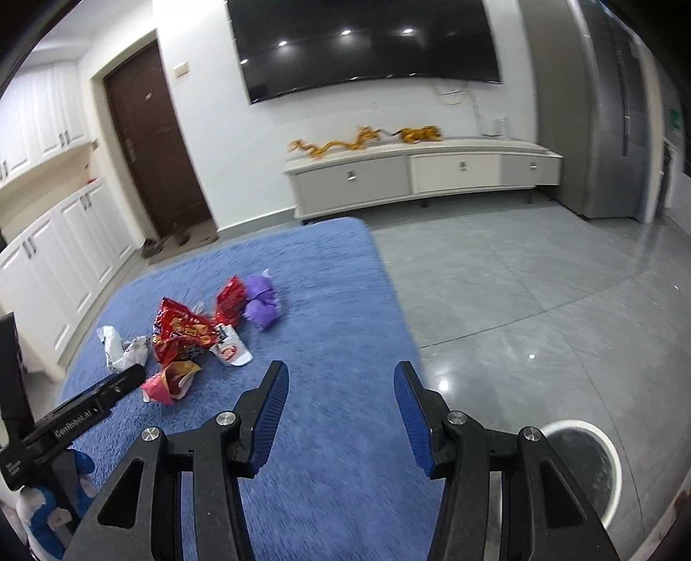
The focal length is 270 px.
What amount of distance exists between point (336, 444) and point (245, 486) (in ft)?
0.260

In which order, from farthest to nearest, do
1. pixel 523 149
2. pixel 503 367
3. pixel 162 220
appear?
pixel 162 220, pixel 523 149, pixel 503 367

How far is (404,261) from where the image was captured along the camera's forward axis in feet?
3.666

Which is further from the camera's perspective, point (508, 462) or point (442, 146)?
point (442, 146)

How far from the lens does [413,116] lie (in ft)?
4.139

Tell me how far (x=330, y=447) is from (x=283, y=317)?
154 millimetres

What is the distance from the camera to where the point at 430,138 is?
124.0 cm

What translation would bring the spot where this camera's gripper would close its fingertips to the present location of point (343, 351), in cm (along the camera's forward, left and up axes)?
(10.5, -0.1, -0.8)

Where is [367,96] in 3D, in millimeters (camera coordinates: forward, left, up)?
(1173, -149, 1167)

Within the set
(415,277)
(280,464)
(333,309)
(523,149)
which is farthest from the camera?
(523,149)

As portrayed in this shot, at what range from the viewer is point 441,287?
0.951 meters

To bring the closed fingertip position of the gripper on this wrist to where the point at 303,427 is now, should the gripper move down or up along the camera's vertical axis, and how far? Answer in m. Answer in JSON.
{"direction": "down", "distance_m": 0.061}

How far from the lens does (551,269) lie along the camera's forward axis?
902 mm

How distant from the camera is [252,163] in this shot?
137.9 centimetres

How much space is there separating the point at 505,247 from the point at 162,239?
281.6cm

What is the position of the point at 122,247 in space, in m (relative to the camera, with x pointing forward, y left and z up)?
(1.778, 2.005, 0.489)

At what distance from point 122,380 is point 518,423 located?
30.50 inches

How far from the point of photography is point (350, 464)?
15.9 cm

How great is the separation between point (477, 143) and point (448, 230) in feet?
2.016

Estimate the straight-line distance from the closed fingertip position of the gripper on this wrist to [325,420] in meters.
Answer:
0.082

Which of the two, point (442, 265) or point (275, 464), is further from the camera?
point (442, 265)

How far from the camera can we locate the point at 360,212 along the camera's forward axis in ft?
5.142

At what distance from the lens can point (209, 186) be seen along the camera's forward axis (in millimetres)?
1436

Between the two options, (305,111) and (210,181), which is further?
(210,181)

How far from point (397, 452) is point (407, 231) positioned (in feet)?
4.182

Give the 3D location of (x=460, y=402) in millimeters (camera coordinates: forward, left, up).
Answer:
(610, -312, -266)

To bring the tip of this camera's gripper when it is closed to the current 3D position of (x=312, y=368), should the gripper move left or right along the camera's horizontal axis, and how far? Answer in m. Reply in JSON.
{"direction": "left", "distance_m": 0.026}
